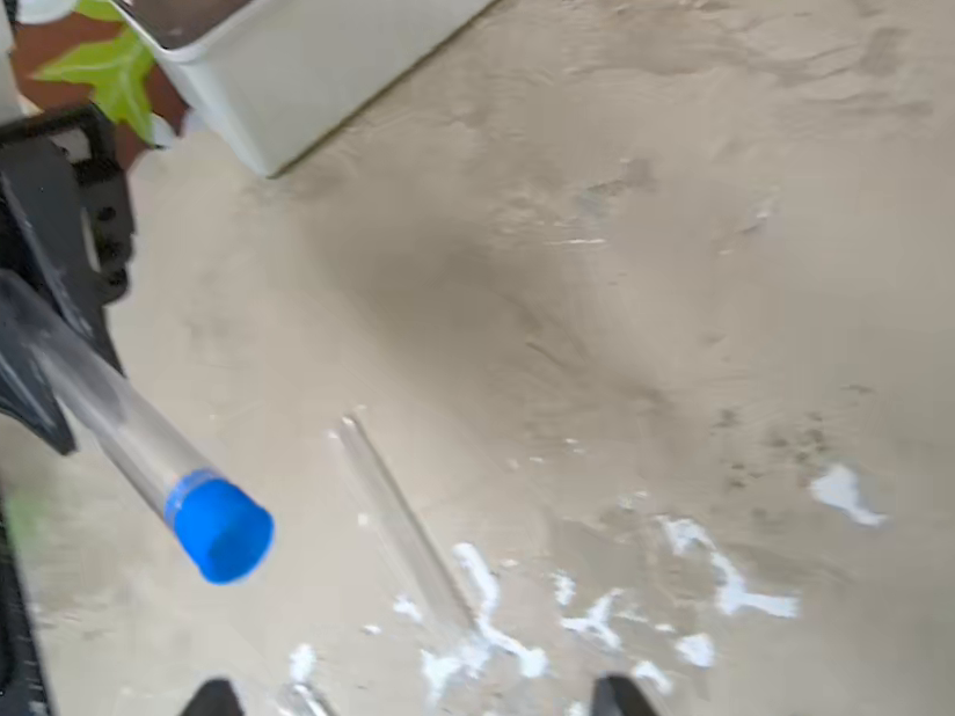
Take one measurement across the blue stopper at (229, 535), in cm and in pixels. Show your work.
Physical span ≈ 2.1 cm
Opposite edges: (189, 477), (252, 569)
Span in the image = sqrt((252 - 189)^2 + (569 - 477)^2) = 112 px
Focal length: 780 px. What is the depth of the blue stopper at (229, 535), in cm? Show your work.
Depth = focal length * physical span / span in the image = 780 * 2.1 / 112 = 14.6 cm
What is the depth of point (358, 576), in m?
0.415
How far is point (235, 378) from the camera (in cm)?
52.0
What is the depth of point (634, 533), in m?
0.383
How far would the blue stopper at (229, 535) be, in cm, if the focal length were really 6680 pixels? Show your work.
Depth = focal length * physical span / span in the image = 6680 * 2.1 / 112 = 125.2 cm
